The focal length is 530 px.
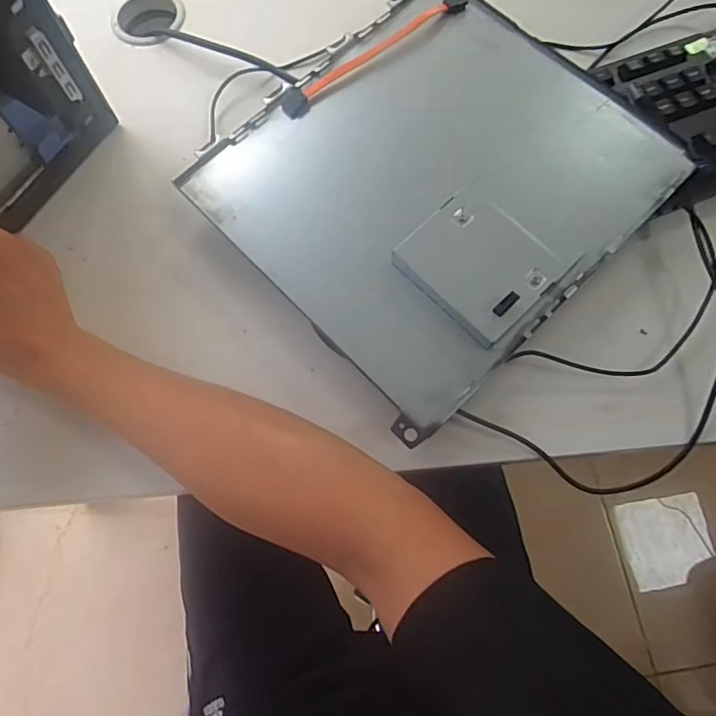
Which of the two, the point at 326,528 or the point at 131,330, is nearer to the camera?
the point at 326,528

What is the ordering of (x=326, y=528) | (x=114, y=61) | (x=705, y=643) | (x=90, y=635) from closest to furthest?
(x=326, y=528), (x=114, y=61), (x=90, y=635), (x=705, y=643)

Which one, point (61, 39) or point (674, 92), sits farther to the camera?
point (674, 92)

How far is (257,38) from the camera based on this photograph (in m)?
0.473

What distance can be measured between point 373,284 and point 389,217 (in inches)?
1.98

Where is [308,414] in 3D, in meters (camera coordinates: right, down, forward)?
(-0.036, 0.040, 0.380)

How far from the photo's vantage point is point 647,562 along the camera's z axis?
3.672ft

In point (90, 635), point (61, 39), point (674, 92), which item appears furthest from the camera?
point (90, 635)

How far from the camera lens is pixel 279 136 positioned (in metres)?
0.408

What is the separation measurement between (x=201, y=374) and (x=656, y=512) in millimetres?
1003

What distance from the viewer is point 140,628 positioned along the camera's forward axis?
1.000 m

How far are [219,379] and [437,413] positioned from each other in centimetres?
16.2

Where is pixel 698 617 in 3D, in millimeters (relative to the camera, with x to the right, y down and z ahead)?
(703, 537, 1136)

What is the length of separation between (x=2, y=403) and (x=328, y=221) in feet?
0.886

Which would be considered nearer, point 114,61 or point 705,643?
point 114,61

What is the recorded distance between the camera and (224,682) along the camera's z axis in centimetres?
53.5

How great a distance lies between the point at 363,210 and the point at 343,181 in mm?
31

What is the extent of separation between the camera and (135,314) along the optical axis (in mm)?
396

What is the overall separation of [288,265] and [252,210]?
0.177 feet

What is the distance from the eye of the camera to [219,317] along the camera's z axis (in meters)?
0.394

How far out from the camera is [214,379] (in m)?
0.388

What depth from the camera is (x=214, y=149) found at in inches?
15.76

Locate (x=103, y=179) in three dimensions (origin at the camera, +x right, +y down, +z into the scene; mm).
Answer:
(-215, -151, 434)
